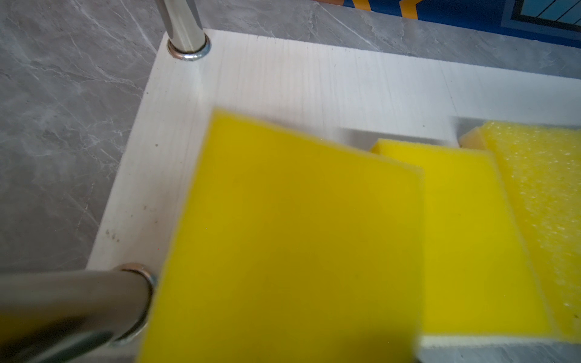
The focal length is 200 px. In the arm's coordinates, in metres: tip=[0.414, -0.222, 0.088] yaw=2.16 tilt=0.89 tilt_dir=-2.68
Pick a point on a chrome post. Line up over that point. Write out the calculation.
Chrome post: at (188, 43)
Going straight down, the gripper lands at: (279, 293)
Offset right in the image ≈ -0.065 m
Offset up in the image ≈ 0.149 m
Image right, in the arm's axes = (cos(yaw), sin(yaw)) = (cos(2.16), sin(2.16)) = (-0.556, 0.831)
Image up, in the arm's axes = (-sin(yaw), cos(yaw)) = (-0.831, -0.556)
Move = offset right × image right + offset up × image up = -0.065 × (-0.556, 0.831) + 0.149 × (-0.831, -0.556) = (-0.088, -0.137) m
Goal = tip + move = (0.414, -0.222) + (-0.088, -0.137) = (0.326, -0.359) m
Length of the move = √((-0.088)² + (-0.137)²) = 0.163 m
Lined up before the move (within 0.02 m)? 0.163 ≥ 0.02, so no
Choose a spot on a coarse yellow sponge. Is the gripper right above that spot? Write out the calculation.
Coarse yellow sponge: at (519, 152)
Going straight down, the gripper lands at: (279, 293)
Offset right in the image ≈ 0.148 m
Offset up in the image ≈ 0.072 m
Image right, in the arm's axes = (cos(yaw), sin(yaw)) = (cos(2.16), sin(2.16)) = (-0.556, 0.831)
Image up, in the arm's axes = (-sin(yaw), cos(yaw)) = (-0.831, -0.556)
Move = offset right × image right + offset up × image up = 0.148 × (-0.556, 0.831) + 0.072 × (-0.831, -0.556) = (-0.142, 0.083) m
Goal = tip + move = (0.414, -0.222) + (-0.142, 0.083) = (0.272, -0.139) m
Length of the move = √((-0.142)² + 0.083²) = 0.164 m
Lined up (within 0.02 m)? 0.164 ≥ 0.02, so no
